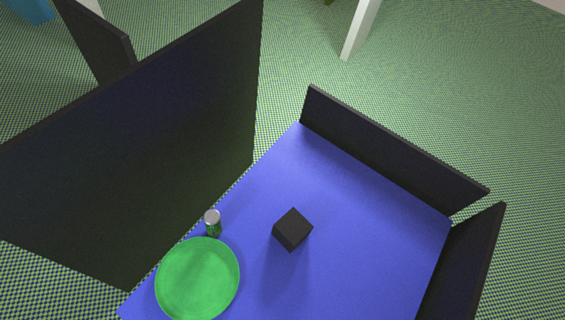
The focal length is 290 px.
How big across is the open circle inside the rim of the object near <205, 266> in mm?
Roughly 253 millimeters
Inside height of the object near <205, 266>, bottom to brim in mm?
Roughly 19 millimeters
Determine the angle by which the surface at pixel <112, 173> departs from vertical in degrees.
Roughly 0 degrees
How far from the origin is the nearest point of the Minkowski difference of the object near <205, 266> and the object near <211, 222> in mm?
Roughly 8 millimeters
